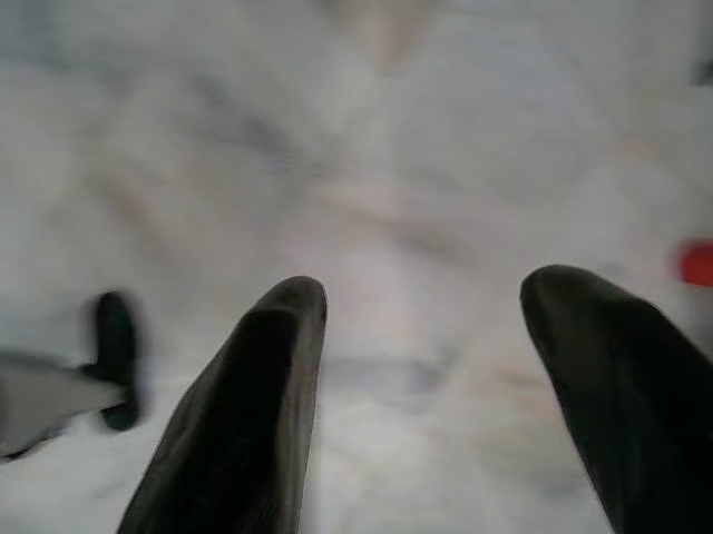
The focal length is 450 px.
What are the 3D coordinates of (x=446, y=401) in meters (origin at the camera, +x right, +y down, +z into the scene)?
(0.120, 0.186, 0.606)

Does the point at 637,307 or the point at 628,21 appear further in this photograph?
the point at 628,21

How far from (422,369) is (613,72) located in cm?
54.8

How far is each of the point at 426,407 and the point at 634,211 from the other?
0.44 metres

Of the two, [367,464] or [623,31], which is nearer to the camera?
[367,464]

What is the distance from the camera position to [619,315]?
7.0 centimetres

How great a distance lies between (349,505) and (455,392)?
0.676ft

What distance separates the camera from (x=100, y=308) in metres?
0.58

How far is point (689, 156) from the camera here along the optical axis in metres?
0.70

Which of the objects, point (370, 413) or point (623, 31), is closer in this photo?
point (370, 413)

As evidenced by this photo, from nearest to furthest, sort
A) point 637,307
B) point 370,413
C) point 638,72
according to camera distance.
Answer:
point 637,307
point 370,413
point 638,72

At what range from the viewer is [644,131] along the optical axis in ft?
2.28

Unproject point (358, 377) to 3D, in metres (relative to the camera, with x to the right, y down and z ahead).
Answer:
(0.001, 0.151, 0.595)

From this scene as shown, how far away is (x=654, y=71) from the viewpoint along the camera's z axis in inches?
27.74

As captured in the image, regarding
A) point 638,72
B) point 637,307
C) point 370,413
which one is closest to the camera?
point 637,307

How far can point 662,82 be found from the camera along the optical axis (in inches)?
27.74

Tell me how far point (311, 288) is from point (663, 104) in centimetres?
82.4

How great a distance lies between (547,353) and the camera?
0.09 meters

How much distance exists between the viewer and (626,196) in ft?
2.25

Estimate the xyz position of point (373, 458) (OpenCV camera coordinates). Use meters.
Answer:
(0.022, 0.261, 0.598)

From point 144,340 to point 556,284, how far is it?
597 mm

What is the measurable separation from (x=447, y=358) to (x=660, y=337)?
55.8cm

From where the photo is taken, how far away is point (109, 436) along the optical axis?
22.92 inches
